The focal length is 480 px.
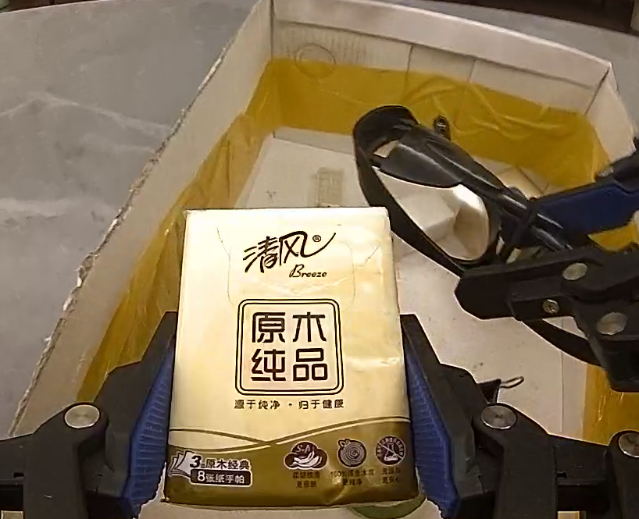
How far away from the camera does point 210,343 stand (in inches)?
4.08

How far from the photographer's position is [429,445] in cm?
8.4

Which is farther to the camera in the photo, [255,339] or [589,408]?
[589,408]

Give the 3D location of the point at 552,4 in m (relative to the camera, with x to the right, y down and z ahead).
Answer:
(0.915, -0.936, 1.485)

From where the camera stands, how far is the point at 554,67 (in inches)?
9.97

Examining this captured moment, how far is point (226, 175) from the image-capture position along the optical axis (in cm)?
25.5

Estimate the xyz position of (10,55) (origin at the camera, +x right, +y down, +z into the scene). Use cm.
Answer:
(-34.4, -21.8, 41.6)

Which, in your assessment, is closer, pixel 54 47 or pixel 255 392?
pixel 255 392

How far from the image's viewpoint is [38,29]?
1.471 feet

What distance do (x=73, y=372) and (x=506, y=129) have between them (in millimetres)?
291

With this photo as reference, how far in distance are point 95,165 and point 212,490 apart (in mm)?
307

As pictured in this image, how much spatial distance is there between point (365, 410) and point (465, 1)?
1686 mm

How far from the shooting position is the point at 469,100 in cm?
28.9

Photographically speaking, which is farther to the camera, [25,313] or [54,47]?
[54,47]

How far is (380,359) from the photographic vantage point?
10.4cm

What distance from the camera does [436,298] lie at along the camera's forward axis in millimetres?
284

